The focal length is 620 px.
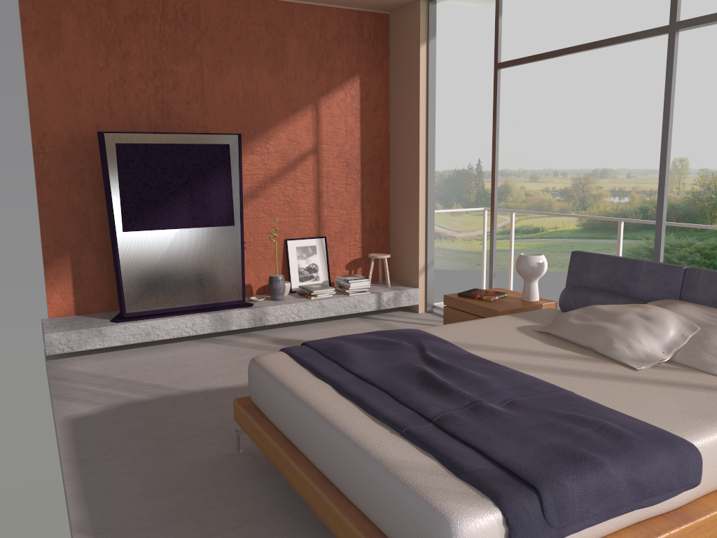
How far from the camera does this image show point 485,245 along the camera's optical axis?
272 inches

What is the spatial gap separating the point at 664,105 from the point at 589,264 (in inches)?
44.4

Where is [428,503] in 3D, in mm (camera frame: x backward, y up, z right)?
(-1863, -703, 211)

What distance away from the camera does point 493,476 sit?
1951 millimetres

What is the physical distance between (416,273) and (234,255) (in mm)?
1972

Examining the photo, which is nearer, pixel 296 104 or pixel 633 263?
pixel 633 263

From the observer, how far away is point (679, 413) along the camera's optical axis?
8.07 ft

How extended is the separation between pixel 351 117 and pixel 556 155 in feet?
56.6

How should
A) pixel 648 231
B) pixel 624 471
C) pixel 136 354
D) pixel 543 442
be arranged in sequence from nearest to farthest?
pixel 624 471
pixel 543 442
pixel 136 354
pixel 648 231

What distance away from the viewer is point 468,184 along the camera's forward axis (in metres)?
22.8

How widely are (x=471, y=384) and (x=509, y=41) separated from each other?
2140cm

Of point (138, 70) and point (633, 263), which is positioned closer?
point (633, 263)

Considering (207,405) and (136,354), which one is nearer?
(207,405)

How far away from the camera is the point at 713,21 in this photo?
3.70 m

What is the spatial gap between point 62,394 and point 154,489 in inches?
67.1

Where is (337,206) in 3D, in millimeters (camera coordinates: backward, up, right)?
(-6615, 668, -220)

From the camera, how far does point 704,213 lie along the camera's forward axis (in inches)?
845

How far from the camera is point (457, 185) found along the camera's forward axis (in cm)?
2291

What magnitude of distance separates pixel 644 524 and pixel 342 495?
1.08m

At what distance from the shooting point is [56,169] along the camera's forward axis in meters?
5.29

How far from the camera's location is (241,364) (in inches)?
195

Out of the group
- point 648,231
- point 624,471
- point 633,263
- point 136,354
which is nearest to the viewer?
point 624,471

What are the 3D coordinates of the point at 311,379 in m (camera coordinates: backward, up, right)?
(-2.91, -0.52, -0.22)
